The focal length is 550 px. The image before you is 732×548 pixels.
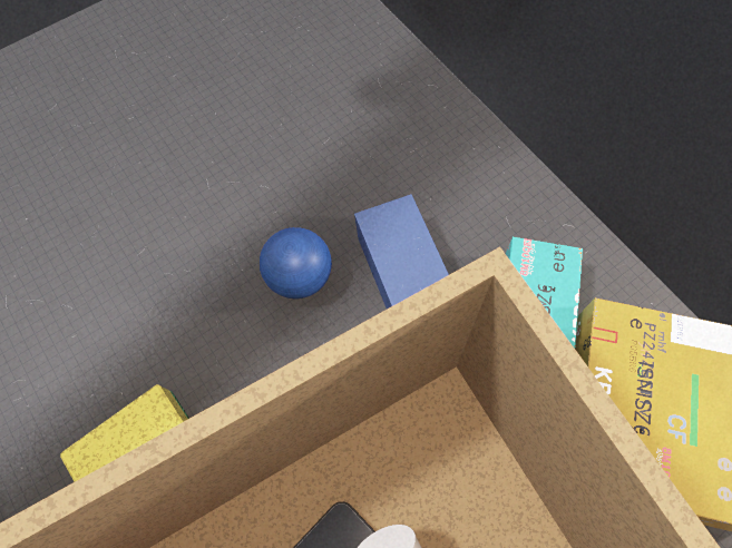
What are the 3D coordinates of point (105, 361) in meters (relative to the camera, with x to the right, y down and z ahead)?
(-0.244, 0.082, 0.526)

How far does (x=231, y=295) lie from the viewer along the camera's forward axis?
545 millimetres

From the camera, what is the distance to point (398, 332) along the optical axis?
11.77 inches

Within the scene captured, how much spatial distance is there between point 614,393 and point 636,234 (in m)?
1.051

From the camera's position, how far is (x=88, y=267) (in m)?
0.566

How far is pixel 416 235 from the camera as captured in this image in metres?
0.501

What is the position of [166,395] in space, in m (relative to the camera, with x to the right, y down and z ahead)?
(-0.171, 0.105, 0.480)

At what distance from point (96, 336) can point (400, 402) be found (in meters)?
0.297

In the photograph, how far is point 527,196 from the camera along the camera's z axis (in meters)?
0.570

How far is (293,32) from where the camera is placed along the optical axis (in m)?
0.676

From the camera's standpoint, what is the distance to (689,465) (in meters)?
0.402

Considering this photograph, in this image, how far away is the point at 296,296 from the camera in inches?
19.93

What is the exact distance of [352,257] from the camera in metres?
0.554

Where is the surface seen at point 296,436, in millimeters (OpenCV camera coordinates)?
(-49, 115, 390)

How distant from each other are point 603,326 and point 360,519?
25.6 centimetres
